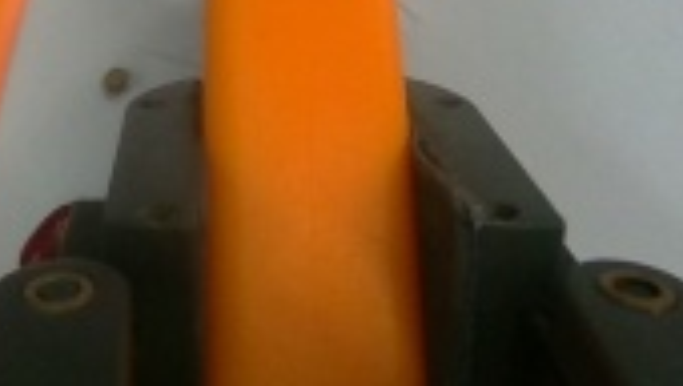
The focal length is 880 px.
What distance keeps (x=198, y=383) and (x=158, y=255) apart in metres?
0.013

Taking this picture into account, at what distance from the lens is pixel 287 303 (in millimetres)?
86

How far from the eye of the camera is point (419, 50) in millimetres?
173

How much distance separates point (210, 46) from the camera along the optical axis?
96 mm

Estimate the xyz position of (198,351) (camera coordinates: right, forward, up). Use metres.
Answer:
(-0.013, 0.079, -0.014)

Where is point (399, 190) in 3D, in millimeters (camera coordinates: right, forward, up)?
(6, 91, 0)

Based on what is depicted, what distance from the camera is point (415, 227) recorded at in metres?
0.090

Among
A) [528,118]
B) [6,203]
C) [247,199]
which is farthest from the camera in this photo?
[528,118]

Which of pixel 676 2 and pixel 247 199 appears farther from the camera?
pixel 676 2

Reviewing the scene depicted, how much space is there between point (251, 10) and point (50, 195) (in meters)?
0.076

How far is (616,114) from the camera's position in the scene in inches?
6.96

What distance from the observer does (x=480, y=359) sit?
0.268 feet

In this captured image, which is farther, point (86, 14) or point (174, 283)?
point (86, 14)

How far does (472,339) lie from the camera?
0.266 ft

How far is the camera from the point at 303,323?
0.279ft

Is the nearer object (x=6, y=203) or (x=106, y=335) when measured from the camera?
(x=106, y=335)

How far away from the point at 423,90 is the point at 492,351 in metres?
0.040

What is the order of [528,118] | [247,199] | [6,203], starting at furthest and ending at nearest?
[528,118]
[6,203]
[247,199]

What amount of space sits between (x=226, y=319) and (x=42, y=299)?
20 mm

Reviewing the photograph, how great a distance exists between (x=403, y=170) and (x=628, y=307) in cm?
2.7

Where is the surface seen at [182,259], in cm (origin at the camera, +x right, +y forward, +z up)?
(-1.4, 7.7, -0.6)

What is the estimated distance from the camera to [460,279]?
0.262ft

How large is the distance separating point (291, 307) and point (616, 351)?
0.030 metres
